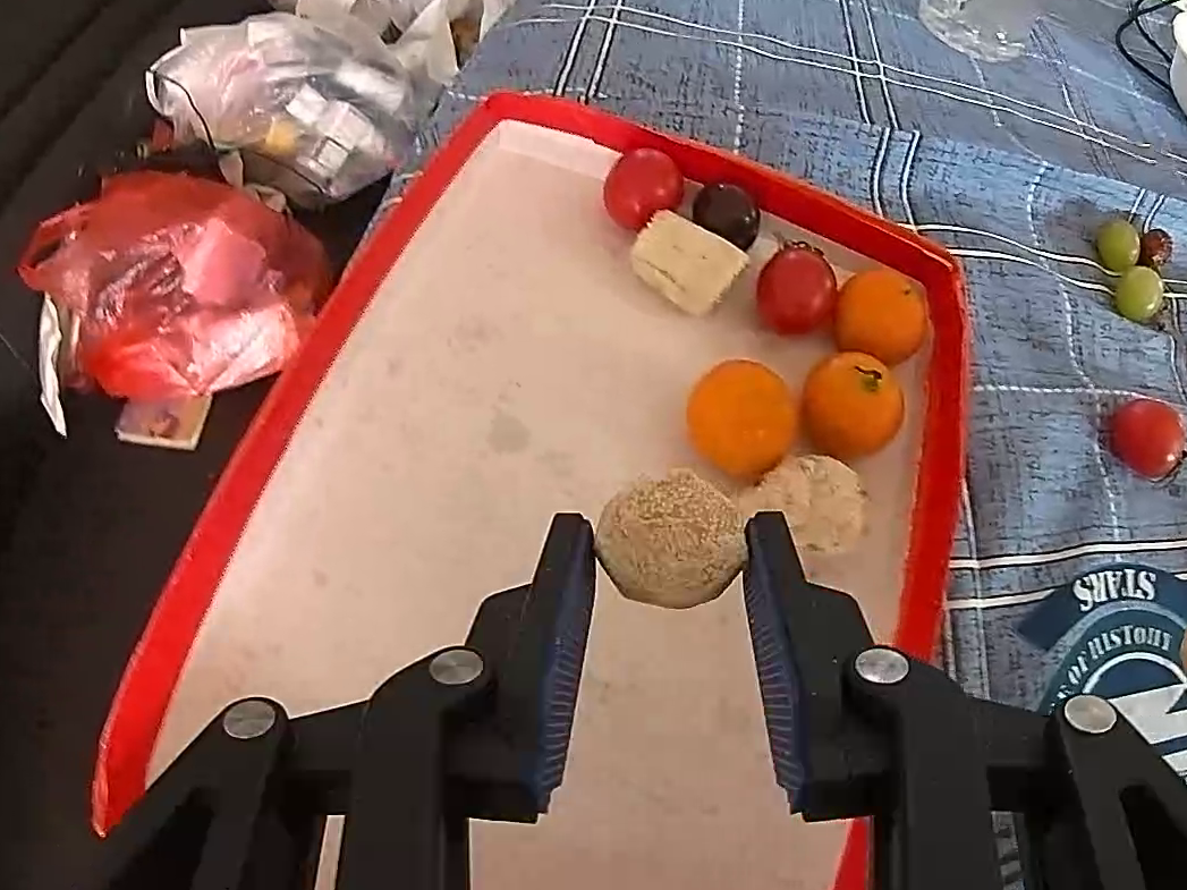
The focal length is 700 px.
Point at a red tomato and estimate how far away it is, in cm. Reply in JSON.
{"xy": [646, 179], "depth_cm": 25.0}
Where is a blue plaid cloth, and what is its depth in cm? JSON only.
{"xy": [772, 45], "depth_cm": 36.7}
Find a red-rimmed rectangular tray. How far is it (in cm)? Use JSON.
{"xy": [489, 373], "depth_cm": 22.9}
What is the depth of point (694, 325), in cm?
25.1
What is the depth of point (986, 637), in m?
0.209
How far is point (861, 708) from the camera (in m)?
0.073
